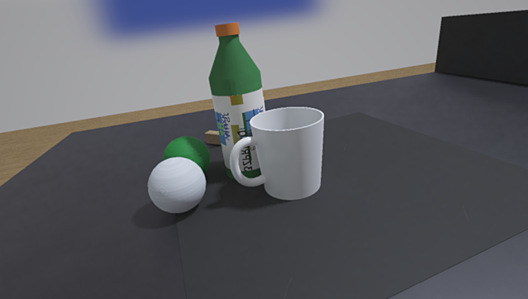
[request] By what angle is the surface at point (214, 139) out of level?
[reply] ~90°.
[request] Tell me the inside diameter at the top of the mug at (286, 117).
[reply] ~8.5 centimeters.
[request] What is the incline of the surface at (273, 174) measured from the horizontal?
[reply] ~85°.
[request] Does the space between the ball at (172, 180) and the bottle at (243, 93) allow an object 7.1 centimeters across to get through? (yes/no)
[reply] No.
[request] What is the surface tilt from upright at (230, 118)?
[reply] ~0°.
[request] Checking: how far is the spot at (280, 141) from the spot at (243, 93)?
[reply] ~8.7 centimeters.
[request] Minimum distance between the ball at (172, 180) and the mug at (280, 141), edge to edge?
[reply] ~3.6 centimeters.
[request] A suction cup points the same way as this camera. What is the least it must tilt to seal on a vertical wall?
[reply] ~24°.
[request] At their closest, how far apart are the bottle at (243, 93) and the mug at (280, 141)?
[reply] ~0.4 centimeters.
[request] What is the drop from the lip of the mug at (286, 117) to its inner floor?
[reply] ~8.7 centimeters.
